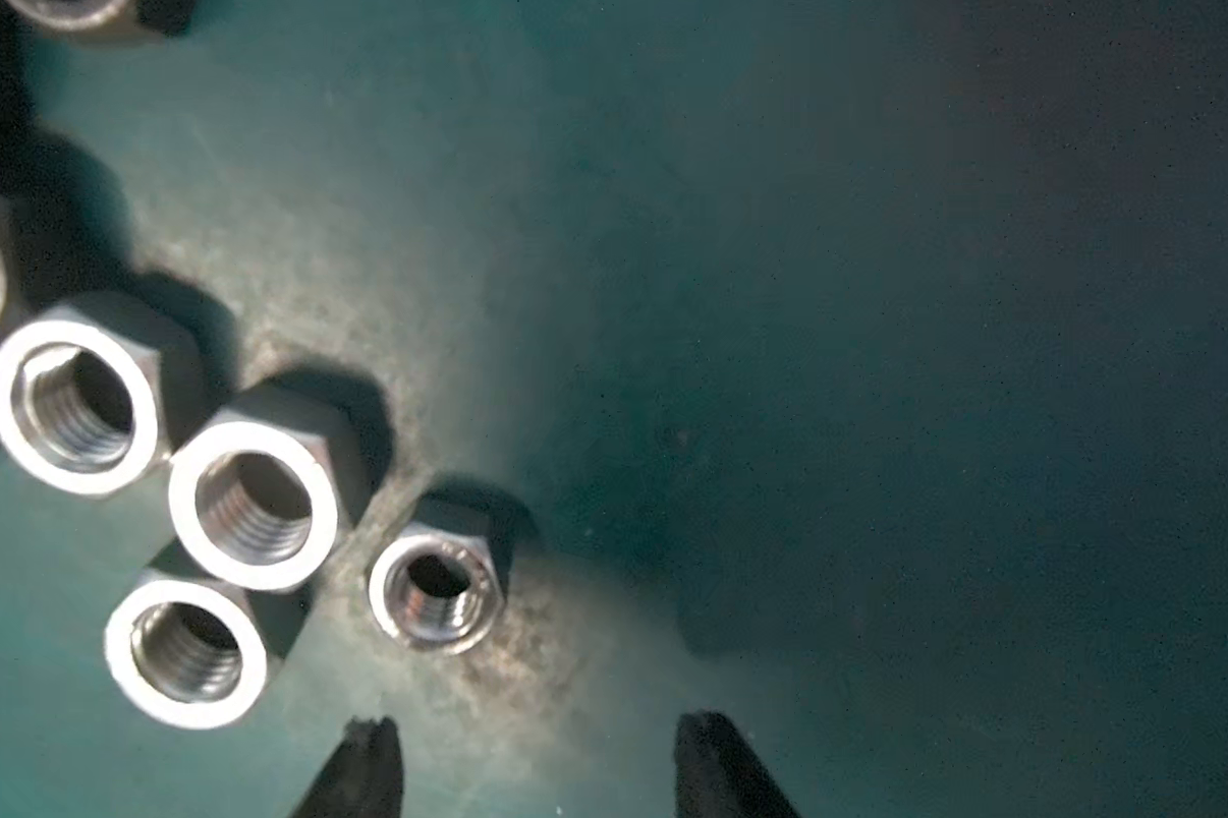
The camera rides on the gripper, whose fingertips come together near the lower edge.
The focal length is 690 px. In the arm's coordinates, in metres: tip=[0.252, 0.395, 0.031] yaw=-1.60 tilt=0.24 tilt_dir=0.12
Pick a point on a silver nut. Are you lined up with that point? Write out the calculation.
Silver nut: at (92, 410)
Going straight down, the gripper lands at: (553, 714)
Gap right in the picture ≈ -0.068 m
Gap up in the picture ≈ 0.046 m
Picture right, in the arm's axes = (cos(yaw), sin(yaw)) = (cos(-1.60), sin(-1.60)) = (-0.029, -1.000)
Picture up, in the arm's axes = (-sin(yaw), cos(yaw)) = (1.000, -0.029)
Move = gap right · picture right + gap up · picture up = -0.068 · (-0.029, -1.000) + 0.046 · (1.000, -0.029) = (0.048, 0.067) m
New position = tip + move = (0.252, 0.395) + (0.048, 0.067) = (0.300, 0.462) m
Distance to move = √(0.048² + 0.067²) = 0.082 m
Lined up (within 0.02 m)? 0.082 ≥ 0.02, so no
